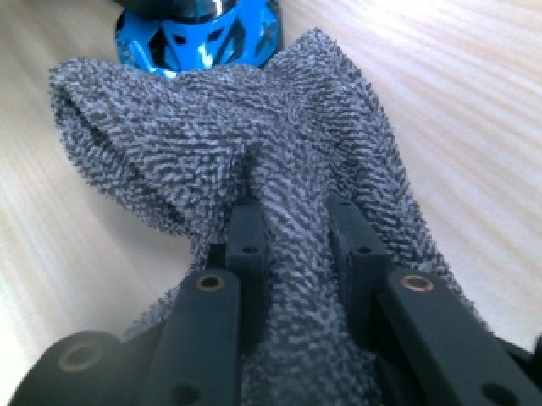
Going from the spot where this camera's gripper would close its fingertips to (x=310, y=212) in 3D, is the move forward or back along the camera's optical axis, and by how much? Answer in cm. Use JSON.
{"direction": "back", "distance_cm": 2.8}

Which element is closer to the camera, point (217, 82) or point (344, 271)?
point (344, 271)

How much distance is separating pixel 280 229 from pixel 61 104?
6.5cm

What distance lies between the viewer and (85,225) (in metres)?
0.135

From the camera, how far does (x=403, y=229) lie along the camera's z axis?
90mm

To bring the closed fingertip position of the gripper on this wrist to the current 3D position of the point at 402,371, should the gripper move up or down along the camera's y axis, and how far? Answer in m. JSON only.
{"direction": "down", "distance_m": 0.021}

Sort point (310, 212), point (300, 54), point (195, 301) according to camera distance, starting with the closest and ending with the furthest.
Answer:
point (195, 301) → point (310, 212) → point (300, 54)

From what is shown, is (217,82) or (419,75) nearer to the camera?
(217,82)

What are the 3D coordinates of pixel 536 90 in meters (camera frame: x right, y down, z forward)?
(0.099, -0.042, 0.140)

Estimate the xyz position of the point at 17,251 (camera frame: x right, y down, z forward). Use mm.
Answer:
(-94, 18, 133)

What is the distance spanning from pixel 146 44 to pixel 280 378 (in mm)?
126

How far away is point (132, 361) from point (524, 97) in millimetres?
156

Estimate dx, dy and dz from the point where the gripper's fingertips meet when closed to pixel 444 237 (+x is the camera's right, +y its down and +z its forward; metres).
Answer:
(0.050, 0.005, 0.006)

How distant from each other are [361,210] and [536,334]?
6.2 cm

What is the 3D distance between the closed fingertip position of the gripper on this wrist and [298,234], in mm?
32

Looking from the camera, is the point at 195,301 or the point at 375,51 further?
the point at 375,51

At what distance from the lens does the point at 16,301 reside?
0.408ft

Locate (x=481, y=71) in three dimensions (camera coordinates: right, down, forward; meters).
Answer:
(0.083, -0.052, 0.147)

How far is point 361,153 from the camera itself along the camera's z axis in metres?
0.095

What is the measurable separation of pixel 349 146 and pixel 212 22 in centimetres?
8.1

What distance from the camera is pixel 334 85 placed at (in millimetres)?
101

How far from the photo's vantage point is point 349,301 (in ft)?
0.237

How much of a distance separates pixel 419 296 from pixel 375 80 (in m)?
0.109

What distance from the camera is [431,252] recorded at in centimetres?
8.8

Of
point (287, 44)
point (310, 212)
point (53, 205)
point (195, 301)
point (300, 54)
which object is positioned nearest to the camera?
point (195, 301)

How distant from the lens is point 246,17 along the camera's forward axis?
0.138 m

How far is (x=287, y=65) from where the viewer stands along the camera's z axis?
0.113 m
